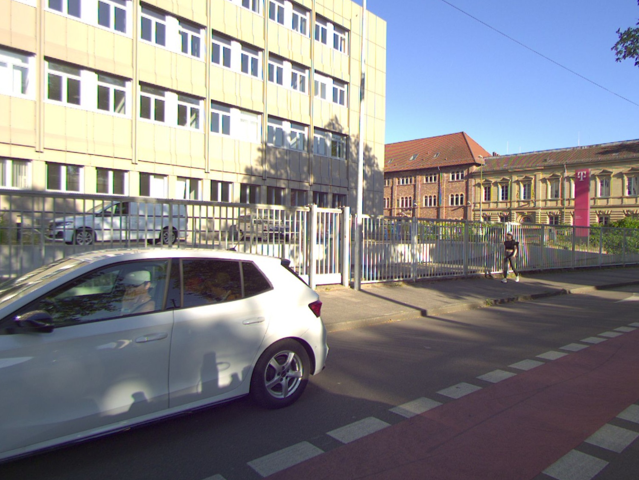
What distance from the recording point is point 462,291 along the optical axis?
10965 mm

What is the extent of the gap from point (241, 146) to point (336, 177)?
31.8 ft

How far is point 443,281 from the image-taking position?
1282 cm

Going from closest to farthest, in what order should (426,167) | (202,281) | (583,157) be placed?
(202,281)
(583,157)
(426,167)

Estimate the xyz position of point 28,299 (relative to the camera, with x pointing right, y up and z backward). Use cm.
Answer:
(-187, -37, -284)

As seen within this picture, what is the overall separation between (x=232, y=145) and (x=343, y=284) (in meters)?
22.0

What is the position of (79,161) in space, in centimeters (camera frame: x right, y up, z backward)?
(-1314, 417, -2395)

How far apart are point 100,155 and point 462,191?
49.2 metres

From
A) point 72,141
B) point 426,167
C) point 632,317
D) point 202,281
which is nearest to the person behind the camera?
point 202,281

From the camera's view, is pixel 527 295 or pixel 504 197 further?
pixel 504 197

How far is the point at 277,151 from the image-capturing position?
109 ft

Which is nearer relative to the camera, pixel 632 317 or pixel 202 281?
pixel 202 281

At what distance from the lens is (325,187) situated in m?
36.6

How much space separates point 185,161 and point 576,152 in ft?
156

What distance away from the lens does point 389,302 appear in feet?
29.9

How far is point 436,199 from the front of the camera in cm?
6371

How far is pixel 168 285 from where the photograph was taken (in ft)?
11.0

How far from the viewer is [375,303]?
29.5 ft

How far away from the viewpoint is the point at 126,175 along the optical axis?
85.0 feet

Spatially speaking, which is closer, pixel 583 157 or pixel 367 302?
pixel 367 302

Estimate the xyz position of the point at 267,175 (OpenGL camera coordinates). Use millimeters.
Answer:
(-3929, 4697, -32427)

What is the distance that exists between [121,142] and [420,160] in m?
49.6

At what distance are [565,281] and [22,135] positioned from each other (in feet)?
83.7
